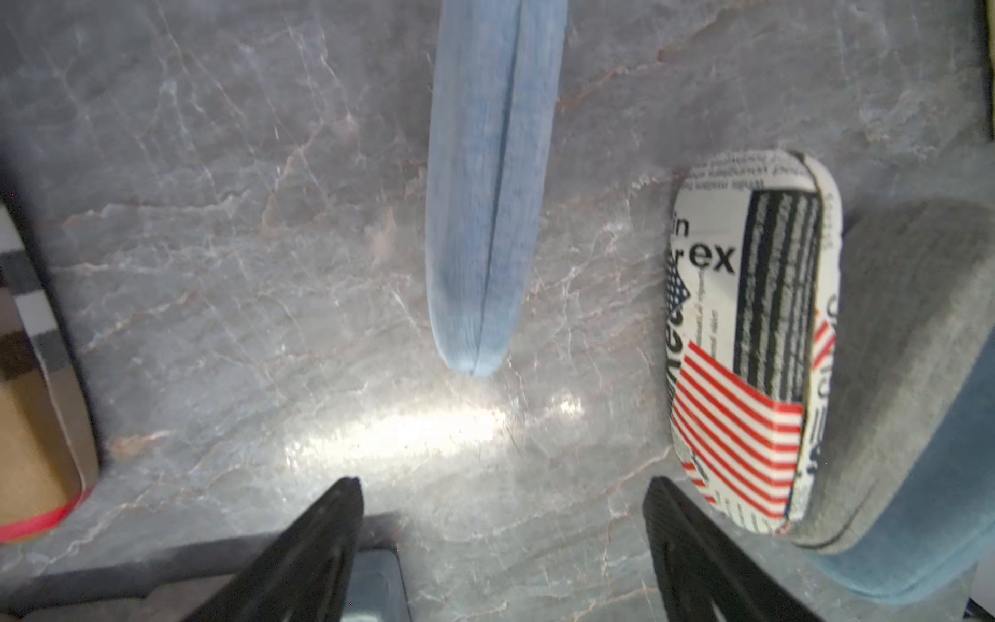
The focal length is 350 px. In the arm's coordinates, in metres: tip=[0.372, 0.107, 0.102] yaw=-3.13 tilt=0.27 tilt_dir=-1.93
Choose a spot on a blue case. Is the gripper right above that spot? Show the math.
Blue case: pixel (493, 188)
Going straight down, the gripper lands at: (483, 367)
Offset right in the image: about 0.000 m
Offset up in the image: about 0.079 m
Image right, in the arm's axes = (cos(yaw), sin(yaw)) = (cos(-3.13), sin(-3.13)) = (-1.000, -0.012)
Image up, in the arm's axes = (-sin(yaw), cos(yaw)) = (0.012, -1.000)
Move = offset right * image right + offset up * image up = 0.000 * (-1.000, -0.012) + 0.079 * (0.012, -1.000) = (0.001, -0.079) m
Goal = tip + move = (0.372, 0.107) + (0.001, -0.079) = (0.373, 0.028) m
Length of the move = sqrt(0.001^2 + (-0.079)^2) = 0.079 m
Lined up (within 0.02 m)? 0.079 >= 0.02, so no
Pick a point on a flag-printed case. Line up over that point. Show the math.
Flag-printed case: pixel (754, 333)
Going straight down, the gripper lands at: (483, 367)
Offset right in the image: about 0.103 m
Offset up in the image: about 0.031 m
Image right, in the arm's axes = (cos(yaw), sin(yaw)) = (cos(-3.13), sin(-3.13)) = (-1.000, -0.012)
Image up, in the arm's axes = (-sin(yaw), cos(yaw)) = (0.012, -1.000)
Move = offset right * image right + offset up * image up = 0.103 * (-1.000, -0.012) + 0.031 * (0.012, -1.000) = (-0.103, -0.032) m
Goal = tip + move = (0.372, 0.107) + (-0.103, -0.032) = (0.269, 0.075) m
Length of the move = sqrt((-0.103)^2 + (-0.032)^2) = 0.108 m
Lined up before the move (within 0.02 m)? 0.108 >= 0.02, so no
